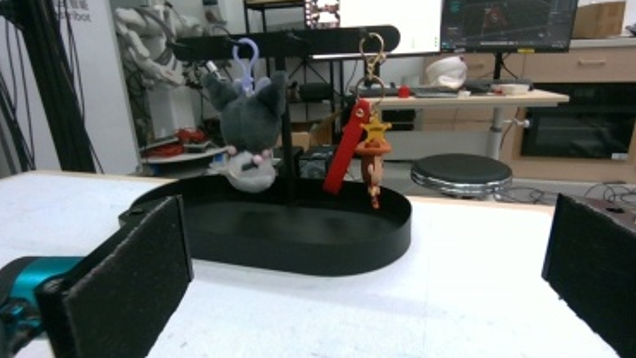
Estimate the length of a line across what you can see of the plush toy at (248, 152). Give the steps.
Real span ≈ 10.9 cm
Edges: (245, 88), (250, 191)
Span in the image = √((250 − 245)² + (191 − 88)²) = 103 px
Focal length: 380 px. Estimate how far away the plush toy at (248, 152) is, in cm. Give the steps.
Distance from the camera = focal length × real span / span in the image = 380 × 10.9 / 103 = 40.2 cm
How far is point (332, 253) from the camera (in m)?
0.30
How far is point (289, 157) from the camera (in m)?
0.43
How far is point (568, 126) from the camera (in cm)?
234.9
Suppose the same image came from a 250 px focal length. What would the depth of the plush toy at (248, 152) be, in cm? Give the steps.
Distance from the camera = focal length × real span / span in the image = 250 × 10.9 / 103 = 26.5 cm
